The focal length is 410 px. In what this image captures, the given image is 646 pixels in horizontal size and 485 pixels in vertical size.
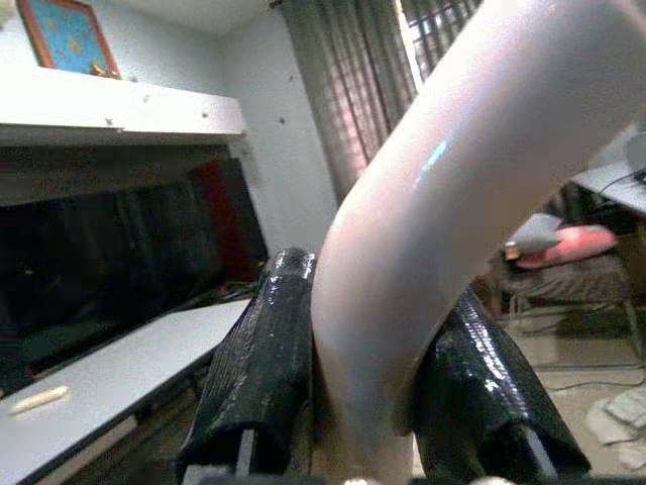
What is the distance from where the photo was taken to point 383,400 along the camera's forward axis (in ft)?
0.208

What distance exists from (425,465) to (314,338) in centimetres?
2.6

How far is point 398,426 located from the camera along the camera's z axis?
2.66 inches

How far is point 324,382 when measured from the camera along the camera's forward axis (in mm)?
64

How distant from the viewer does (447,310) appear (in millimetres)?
60

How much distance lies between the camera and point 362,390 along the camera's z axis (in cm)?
6.3

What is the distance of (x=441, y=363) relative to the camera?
2.36 inches

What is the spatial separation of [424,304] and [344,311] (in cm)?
1.1

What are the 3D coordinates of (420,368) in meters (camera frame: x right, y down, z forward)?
(0.016, 0.021, 0.064)

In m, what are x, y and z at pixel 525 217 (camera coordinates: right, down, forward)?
(0.031, -0.003, 0.062)

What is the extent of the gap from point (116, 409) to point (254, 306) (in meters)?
0.945

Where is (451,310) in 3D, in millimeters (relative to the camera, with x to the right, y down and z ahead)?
(21, 12, 65)

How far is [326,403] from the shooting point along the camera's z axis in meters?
0.065

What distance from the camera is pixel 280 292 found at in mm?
67

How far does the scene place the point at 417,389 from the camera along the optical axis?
0.216 ft
